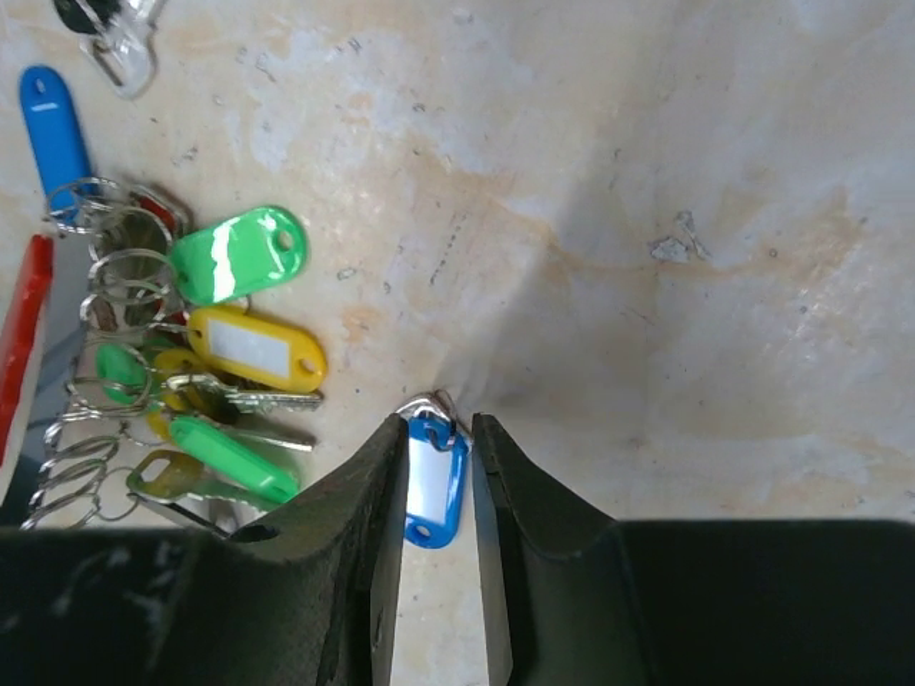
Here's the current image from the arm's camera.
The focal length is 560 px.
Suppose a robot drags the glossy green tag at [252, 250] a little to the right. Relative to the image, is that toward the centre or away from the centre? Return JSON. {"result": "toward the centre"}
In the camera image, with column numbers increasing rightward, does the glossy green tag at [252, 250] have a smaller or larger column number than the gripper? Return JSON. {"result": "smaller"}
